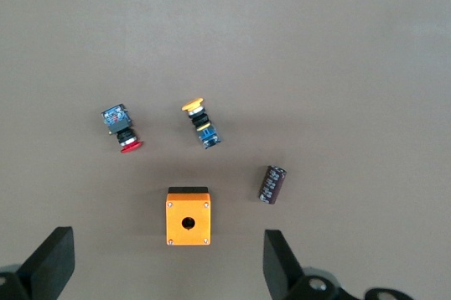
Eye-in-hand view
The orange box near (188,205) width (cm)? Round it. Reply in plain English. The real-world width of the orange box near (188,205) is close to 7 centimetres.
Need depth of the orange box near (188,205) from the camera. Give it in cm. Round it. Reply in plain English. From the lens, the orange box near (188,205) is about 53 centimetres away.
